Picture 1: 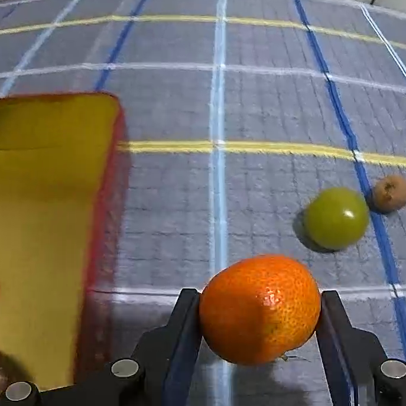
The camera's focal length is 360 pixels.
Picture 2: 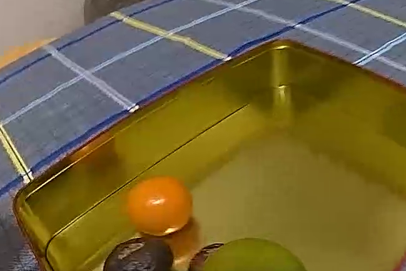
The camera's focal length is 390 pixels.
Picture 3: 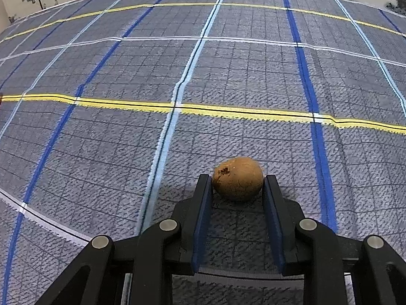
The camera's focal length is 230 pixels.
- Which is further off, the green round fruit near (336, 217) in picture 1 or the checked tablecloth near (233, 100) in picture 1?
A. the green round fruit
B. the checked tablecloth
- B
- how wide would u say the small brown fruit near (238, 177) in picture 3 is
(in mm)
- 26 mm
